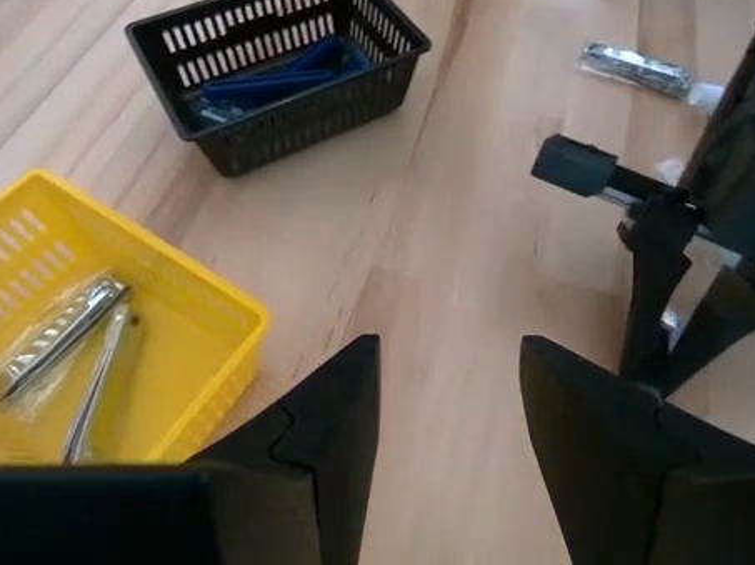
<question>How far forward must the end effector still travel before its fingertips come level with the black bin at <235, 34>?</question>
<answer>29.3cm</answer>
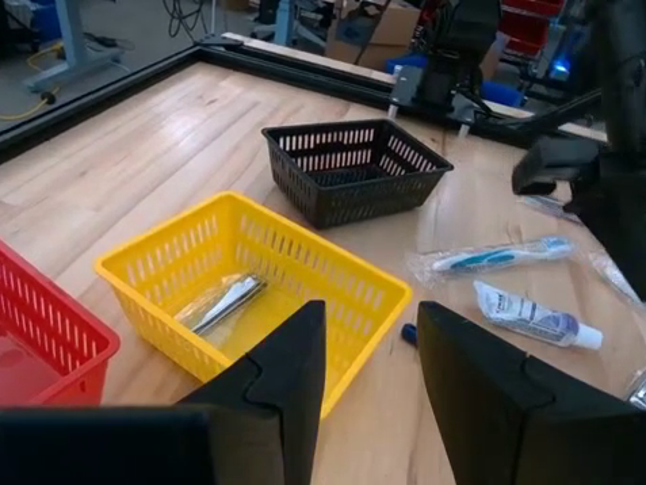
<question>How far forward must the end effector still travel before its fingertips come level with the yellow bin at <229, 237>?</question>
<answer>21.0cm</answer>
